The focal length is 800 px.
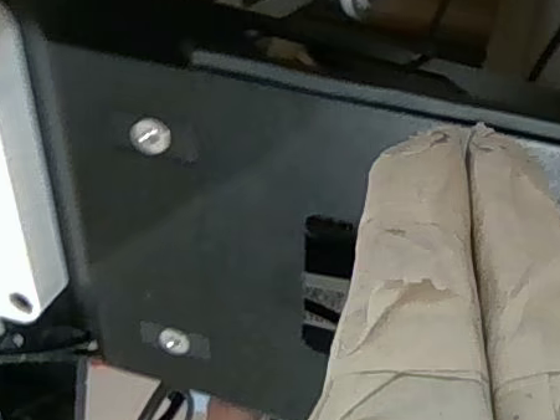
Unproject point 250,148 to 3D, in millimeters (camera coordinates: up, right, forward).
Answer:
(18, -8, 245)

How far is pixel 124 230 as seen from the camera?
11.46 inches

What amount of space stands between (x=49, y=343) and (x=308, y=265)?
0.435ft

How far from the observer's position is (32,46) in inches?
10.43

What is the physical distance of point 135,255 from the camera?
29.5 cm

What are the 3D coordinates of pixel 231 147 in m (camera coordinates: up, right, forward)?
(0.019, -0.014, 0.248)

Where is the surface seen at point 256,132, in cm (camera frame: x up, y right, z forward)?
(2.3, -0.6, 24.1)

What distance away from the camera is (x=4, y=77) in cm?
26.8

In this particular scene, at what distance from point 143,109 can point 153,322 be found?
0.300ft

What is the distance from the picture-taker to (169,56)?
0.246m

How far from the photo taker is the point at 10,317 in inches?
12.78

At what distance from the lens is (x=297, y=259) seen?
259mm

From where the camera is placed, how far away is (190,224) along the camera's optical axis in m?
0.273

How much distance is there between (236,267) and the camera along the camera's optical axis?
0.274 meters
